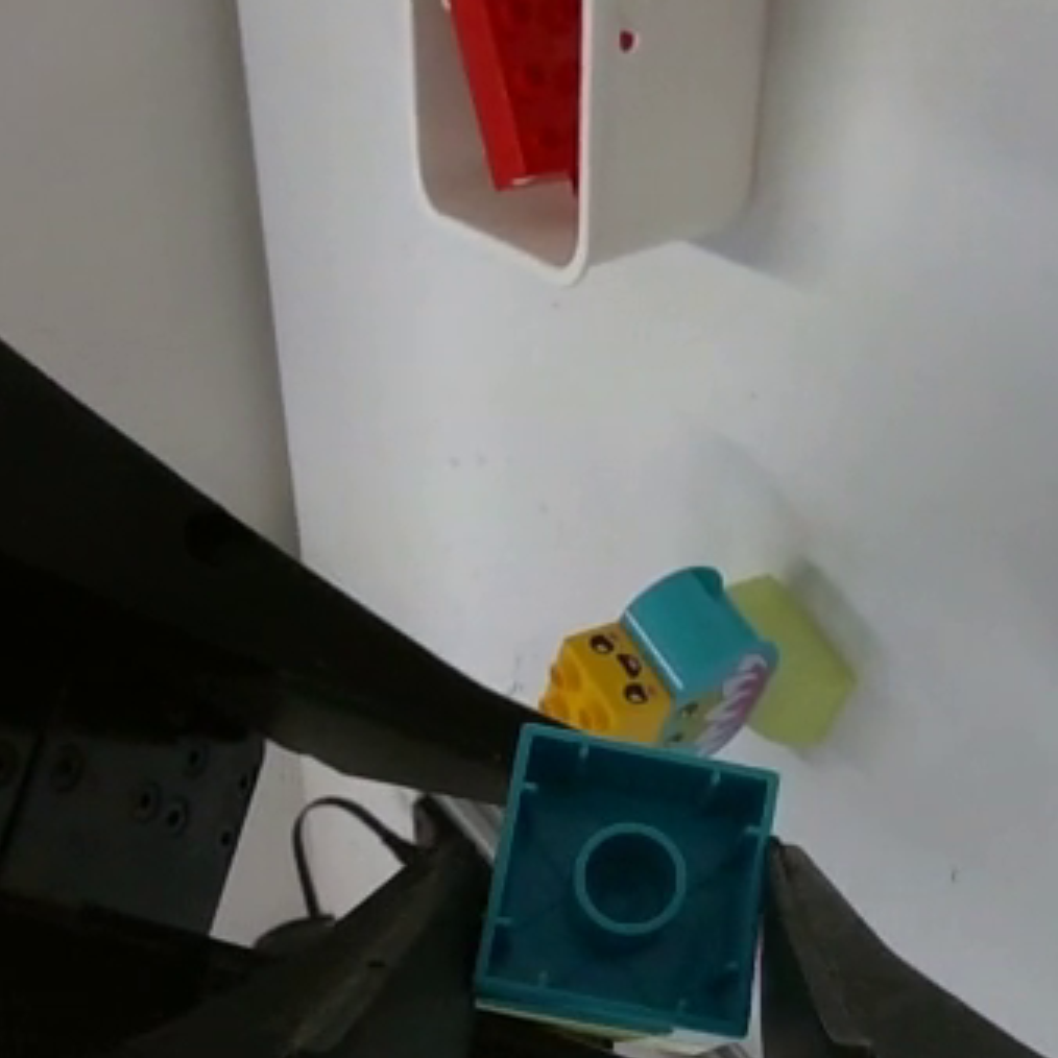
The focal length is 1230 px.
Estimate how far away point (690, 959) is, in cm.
14.3
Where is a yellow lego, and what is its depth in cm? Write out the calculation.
Location: (608, 693)
Endpoints: (555, 661), (669, 702)
Apparent size = sqrt((669 - 555)^2 + (702 - 661)^2) = 121 px
Physical size ≈ 3.5 cm
Depth = focal length * physical size / apparent size = 1230 * 3.5 / 121 = 35.6 cm
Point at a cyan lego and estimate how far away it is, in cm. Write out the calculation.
Location: (627, 871)
Endpoints: (604, 1032), (659, 749)
Apparent size = sqrt((659 - 604)^2 + (1032 - 749)^2) = 288 px
Physical size ≈ 3.3 cm
Depth = focal length * physical size / apparent size = 1230 * 3.3 / 288 = 14.1 cm
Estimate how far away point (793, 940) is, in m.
0.11
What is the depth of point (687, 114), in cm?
31.4
